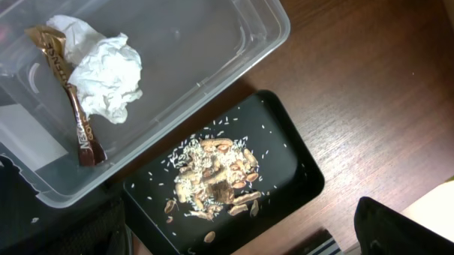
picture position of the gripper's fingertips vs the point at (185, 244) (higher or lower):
higher
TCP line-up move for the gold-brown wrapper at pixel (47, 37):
0.215 m left, then 0.042 m up
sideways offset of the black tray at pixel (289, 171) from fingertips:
0.082 m right
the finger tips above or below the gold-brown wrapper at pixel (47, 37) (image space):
below
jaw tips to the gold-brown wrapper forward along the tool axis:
0.210 m
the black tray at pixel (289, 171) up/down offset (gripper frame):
0.172 m down
